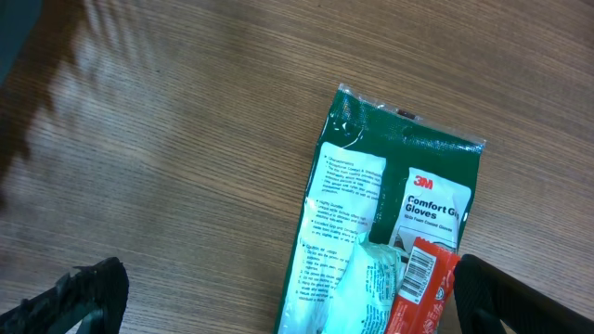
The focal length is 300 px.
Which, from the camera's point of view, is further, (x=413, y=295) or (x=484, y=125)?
(x=484, y=125)

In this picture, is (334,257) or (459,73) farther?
(459,73)

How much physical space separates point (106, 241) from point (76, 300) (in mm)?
164

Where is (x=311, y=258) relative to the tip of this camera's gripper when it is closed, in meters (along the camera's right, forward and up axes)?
(0.011, 0.120, -0.031)

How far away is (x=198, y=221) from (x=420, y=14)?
25.8cm

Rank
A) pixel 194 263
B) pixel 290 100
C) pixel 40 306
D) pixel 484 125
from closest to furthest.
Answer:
pixel 40 306 → pixel 194 263 → pixel 290 100 → pixel 484 125

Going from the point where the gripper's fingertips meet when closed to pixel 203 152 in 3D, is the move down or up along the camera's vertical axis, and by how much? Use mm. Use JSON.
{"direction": "up", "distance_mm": 45}

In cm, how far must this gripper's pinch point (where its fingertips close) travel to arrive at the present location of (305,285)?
12.6

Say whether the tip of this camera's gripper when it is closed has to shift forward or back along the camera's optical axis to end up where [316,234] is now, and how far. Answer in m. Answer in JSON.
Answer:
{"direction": "forward", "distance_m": 0.123}

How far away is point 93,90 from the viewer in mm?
218

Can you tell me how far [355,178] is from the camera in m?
0.23

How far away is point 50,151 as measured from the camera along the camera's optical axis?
0.21 m

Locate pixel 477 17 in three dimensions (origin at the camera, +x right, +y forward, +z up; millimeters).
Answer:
(167, 276, 139)

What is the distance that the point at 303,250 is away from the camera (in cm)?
21.5

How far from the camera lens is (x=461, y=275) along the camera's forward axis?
84 mm

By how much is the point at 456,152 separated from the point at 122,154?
25.9 cm

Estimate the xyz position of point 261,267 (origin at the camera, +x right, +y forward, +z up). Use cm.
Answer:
(-2.7, 22.4, -7.4)

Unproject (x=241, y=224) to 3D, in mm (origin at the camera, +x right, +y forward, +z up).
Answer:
(-42, 225, -43)

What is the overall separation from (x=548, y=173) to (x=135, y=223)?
35.0 cm

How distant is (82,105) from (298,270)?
0.641ft

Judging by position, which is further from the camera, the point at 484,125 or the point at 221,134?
the point at 484,125

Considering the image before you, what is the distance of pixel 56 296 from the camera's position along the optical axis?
64 mm

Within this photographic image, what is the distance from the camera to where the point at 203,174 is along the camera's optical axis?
224 millimetres

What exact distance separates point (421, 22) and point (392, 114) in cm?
9.9

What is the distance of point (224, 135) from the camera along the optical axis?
0.23m

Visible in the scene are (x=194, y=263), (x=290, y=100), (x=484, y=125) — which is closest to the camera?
(x=194, y=263)

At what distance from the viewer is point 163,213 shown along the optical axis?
0.712ft
